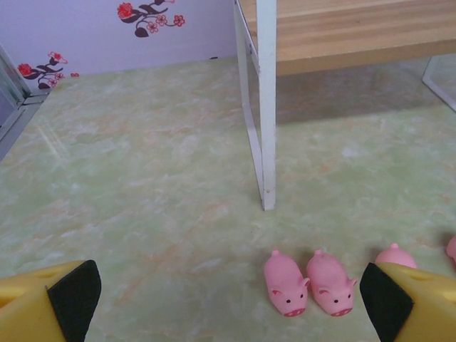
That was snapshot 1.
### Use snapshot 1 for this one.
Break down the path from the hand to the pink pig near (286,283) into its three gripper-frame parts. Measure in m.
To land the fingertips on the pink pig near (286,283), translate the gripper 0.043 meters right, 0.111 meters down and 0.080 meters forward.

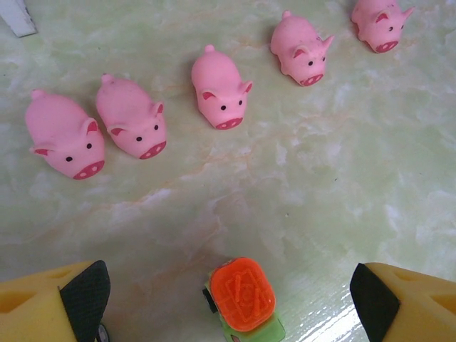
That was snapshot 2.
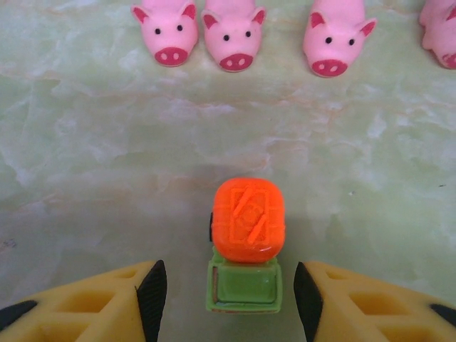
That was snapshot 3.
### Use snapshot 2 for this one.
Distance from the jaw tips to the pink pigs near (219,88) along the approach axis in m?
Projected onto the approach axis, the distance from the fingertips to the pink pigs near (219,88) comes to 0.096 meters.

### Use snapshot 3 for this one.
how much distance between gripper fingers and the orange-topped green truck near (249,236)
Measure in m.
The distance separating the orange-topped green truck near (249,236) from the fingertips is 0.011 meters.

